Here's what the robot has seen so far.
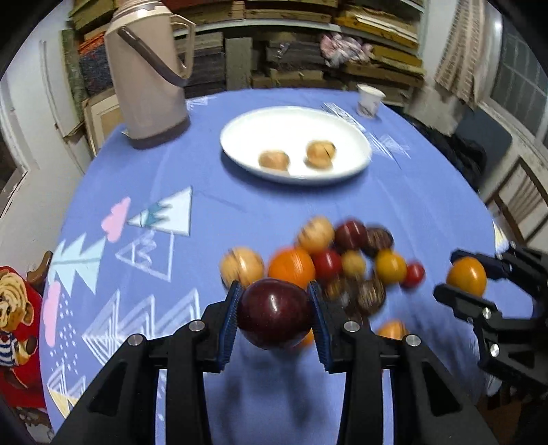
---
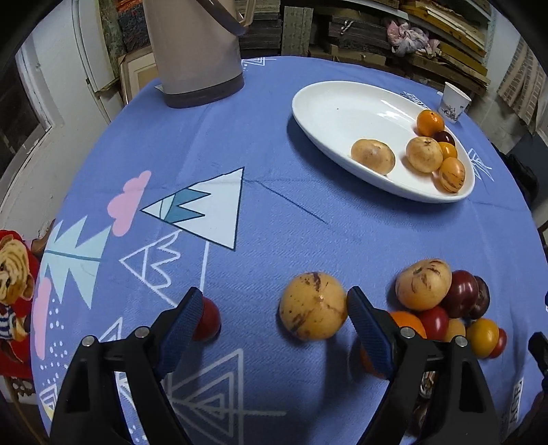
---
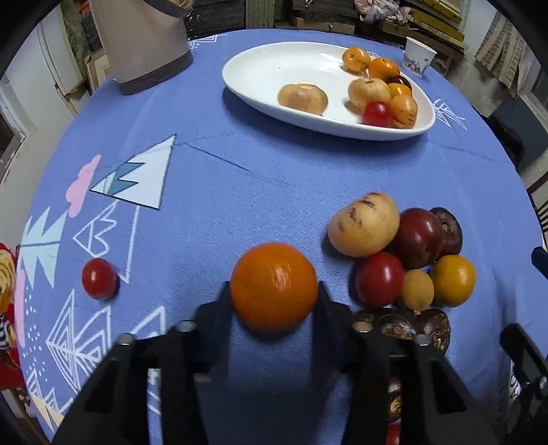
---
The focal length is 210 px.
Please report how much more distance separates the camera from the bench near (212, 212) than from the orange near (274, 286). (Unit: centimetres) My estimate is 5.5 cm.
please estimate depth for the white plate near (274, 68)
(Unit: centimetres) Maybe 23.1 cm.
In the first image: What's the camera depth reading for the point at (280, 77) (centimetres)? The camera is 110.4 cm from the point at (280, 77).
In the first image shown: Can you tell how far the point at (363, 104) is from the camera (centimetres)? About 45.6 cm from the camera.
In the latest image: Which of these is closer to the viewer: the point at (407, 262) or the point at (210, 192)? The point at (407, 262) is closer.
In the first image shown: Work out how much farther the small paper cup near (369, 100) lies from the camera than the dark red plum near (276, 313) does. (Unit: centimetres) By about 34.6 cm.
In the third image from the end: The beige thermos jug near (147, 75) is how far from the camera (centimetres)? Approximately 25.8 cm.
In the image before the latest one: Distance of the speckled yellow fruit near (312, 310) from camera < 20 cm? Yes.
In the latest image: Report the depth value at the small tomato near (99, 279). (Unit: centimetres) It's roughly 10.5 cm from the lens.
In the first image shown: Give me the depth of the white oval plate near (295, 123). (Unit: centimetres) It's 40.8 cm away.
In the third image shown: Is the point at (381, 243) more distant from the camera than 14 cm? No.
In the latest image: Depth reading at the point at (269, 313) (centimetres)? The camera is 9.4 cm from the point at (269, 313).
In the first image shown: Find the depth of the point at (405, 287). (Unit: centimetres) Roughly 21.0 cm from the viewpoint.
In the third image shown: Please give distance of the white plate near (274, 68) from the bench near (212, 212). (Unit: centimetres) About 23.6 cm.
